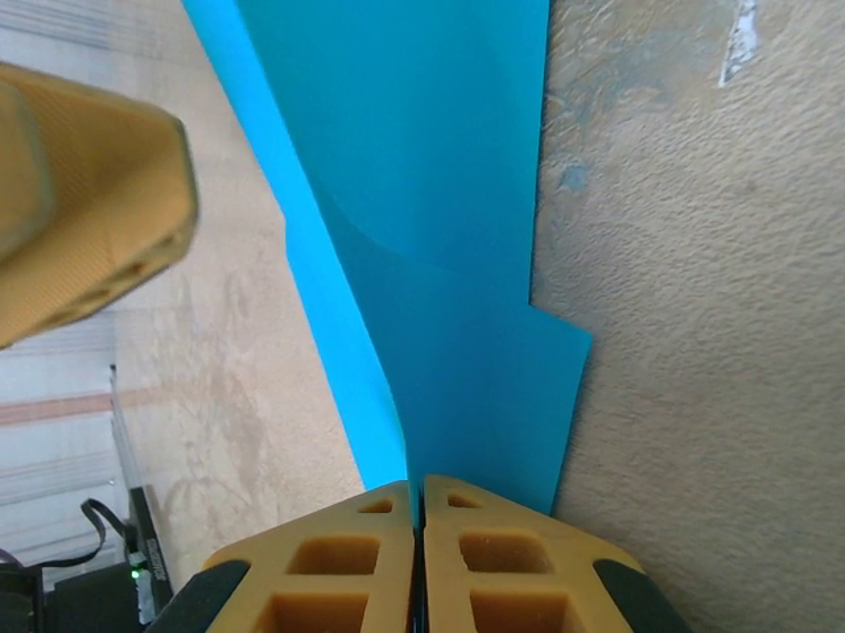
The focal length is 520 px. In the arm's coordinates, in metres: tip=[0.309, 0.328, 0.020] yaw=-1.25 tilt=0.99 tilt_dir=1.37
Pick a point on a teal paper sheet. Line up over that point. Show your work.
Teal paper sheet: pixel (388, 112)
Where the gripper would land: (460, 489)
Gap right in the picture: about 0.000 m
Gap up in the picture: about 0.067 m
Picture right, in the arm's axes = (cos(yaw), sin(yaw)) = (cos(-1.25), sin(-1.25)) = (0.315, -0.949)
Picture up, in the arm's axes = (-sin(yaw), cos(yaw)) = (0.949, 0.315)
Move = gap right * picture right + gap up * picture up = 0.000 * (0.315, -0.949) + 0.067 * (0.949, 0.315) = (0.064, 0.021) m
Target = tip + move = (0.309, 0.328) + (0.064, 0.021) = (0.373, 0.349) m
Distance to move = sqrt(0.064^2 + 0.021^2) = 0.067 m
Lined up before the move (within 0.02 m)? 0.067 >= 0.02, so no
